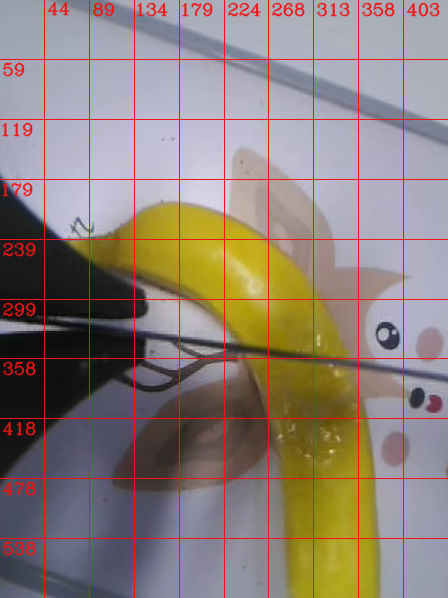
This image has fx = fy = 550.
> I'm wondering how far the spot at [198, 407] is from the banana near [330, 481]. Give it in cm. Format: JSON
{"answer_cm": 6.0}
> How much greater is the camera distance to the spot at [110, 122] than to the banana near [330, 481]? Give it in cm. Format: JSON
{"answer_cm": 5.5}
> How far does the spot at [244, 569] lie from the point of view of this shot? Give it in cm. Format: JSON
{"answer_cm": 20.4}
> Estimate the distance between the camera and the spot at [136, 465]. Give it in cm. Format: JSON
{"answer_cm": 21.1}
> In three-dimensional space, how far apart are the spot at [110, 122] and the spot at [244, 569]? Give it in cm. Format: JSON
{"answer_cm": 18.3}
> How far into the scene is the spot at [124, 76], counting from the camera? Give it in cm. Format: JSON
{"answer_cm": 23.4}
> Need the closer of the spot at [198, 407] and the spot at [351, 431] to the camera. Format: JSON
{"answer": "spot at [351, 431]"}
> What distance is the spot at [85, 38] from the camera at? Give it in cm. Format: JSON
{"answer_cm": 23.7}
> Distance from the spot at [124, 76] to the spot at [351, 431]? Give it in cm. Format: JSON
{"answer_cm": 16.8}
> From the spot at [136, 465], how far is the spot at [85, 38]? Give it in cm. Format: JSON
{"answer_cm": 17.5}
